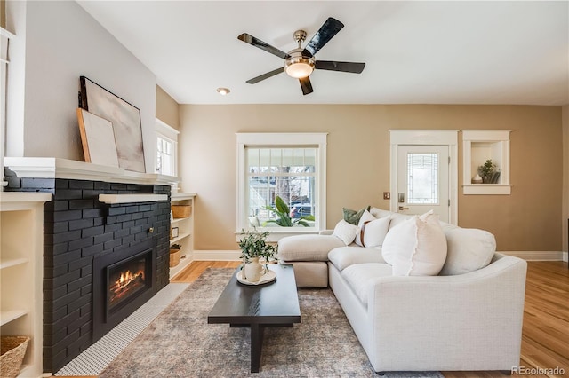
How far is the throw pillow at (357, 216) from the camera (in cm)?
346.7
